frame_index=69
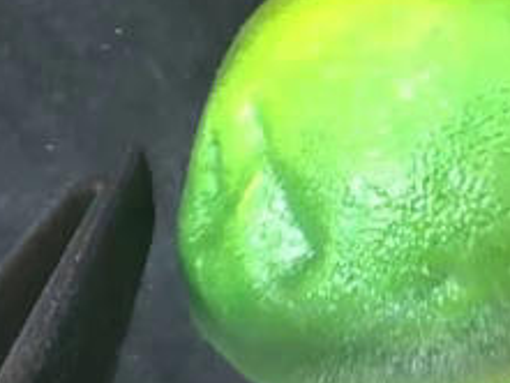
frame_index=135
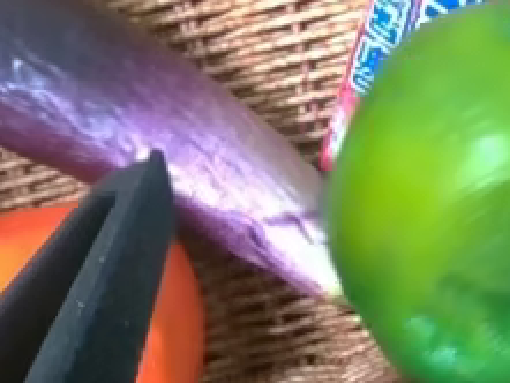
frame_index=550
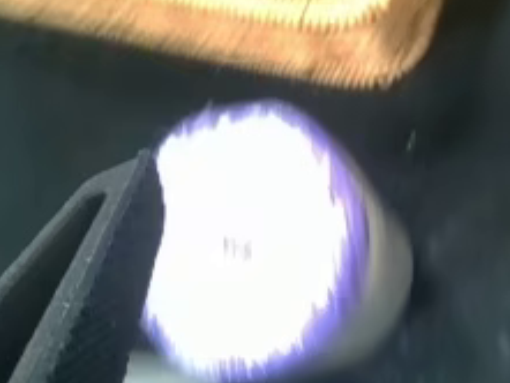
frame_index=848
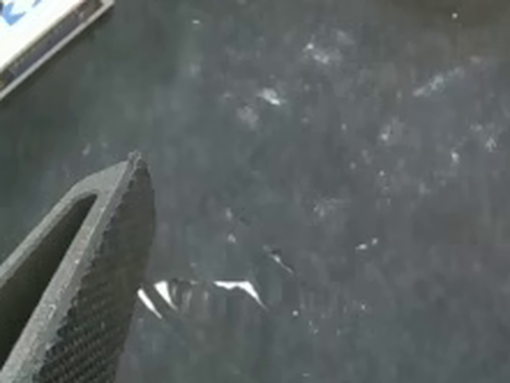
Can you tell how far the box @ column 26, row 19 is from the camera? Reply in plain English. Around 47.9 centimeters.
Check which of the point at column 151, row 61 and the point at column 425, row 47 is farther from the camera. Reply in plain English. The point at column 151, row 61 is farther.
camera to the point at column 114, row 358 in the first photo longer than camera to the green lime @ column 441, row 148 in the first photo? yes
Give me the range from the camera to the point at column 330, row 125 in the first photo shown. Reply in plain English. I'd say 8.0 centimeters.
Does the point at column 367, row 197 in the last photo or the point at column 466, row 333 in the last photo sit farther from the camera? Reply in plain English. The point at column 367, row 197 in the last photo is further.
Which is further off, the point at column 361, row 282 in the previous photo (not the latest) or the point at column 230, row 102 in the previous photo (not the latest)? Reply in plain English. The point at column 230, row 102 in the previous photo (not the latest), it's more distant.
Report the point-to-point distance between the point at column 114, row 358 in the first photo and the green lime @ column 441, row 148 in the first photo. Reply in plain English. Around 6.3 centimeters.
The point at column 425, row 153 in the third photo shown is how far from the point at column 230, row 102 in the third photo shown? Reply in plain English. I get 8.6 centimeters.
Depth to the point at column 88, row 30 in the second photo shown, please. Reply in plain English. 17.8 centimeters.
